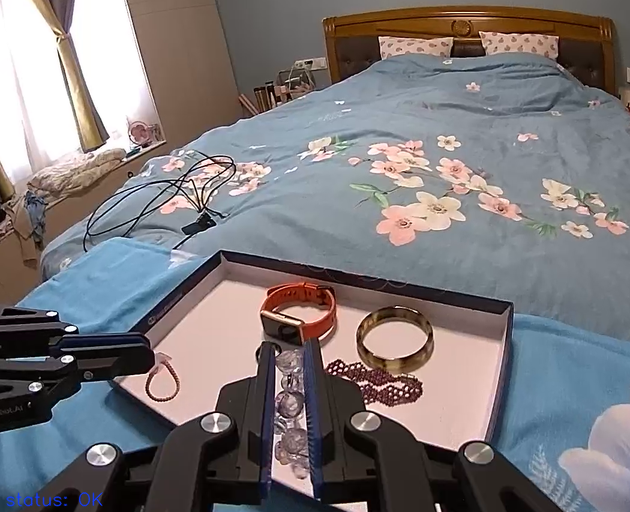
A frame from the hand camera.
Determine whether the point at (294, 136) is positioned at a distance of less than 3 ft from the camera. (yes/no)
no
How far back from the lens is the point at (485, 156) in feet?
around 2.6 ft
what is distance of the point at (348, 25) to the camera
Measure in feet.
around 6.6 ft
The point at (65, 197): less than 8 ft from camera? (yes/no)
yes
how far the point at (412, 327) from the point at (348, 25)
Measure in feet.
around 7.6 ft
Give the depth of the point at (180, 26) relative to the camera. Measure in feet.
around 7.2 ft
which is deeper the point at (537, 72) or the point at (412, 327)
the point at (537, 72)
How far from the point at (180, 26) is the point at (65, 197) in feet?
around 4.9 ft
